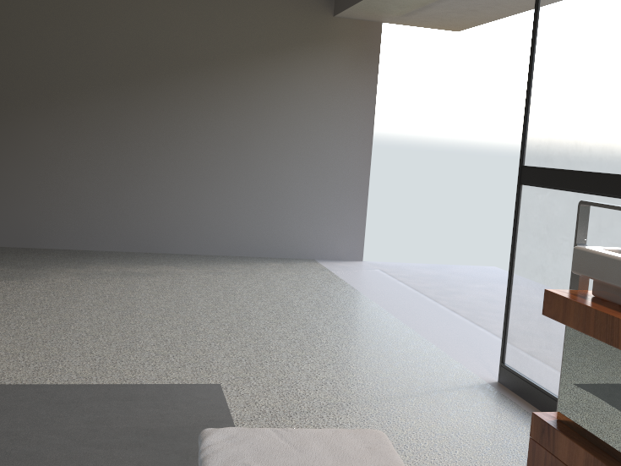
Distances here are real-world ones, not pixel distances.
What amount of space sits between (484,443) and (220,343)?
1624mm

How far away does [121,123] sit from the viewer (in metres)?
6.68

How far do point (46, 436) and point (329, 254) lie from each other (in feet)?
15.6

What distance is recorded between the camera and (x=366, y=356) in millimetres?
4038

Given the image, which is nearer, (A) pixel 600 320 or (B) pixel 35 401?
(A) pixel 600 320

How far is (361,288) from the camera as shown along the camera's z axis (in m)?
5.94

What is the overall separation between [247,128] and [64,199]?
1.75 m

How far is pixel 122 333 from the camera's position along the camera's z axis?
4.12m

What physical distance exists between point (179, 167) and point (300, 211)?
121 cm

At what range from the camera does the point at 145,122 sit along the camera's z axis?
672 cm

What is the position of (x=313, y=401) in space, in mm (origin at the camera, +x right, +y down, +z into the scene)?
(11, 727, 3279)

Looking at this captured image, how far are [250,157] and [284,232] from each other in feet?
2.56

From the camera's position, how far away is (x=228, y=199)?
699 centimetres

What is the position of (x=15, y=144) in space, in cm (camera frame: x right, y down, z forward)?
(-256, -77, 650)

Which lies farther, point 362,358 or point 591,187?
point 362,358

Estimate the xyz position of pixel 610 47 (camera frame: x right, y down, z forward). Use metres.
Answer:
(2.16, -1.34, 5.34)

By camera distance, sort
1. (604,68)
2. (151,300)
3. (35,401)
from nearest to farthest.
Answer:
(35,401)
(151,300)
(604,68)

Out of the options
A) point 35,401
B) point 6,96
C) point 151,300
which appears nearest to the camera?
point 35,401

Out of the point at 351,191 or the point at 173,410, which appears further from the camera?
the point at 351,191

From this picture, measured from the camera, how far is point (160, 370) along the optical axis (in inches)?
139

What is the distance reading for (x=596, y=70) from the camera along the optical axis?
5.41 m

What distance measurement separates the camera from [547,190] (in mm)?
5808

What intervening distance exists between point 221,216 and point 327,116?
4.52ft
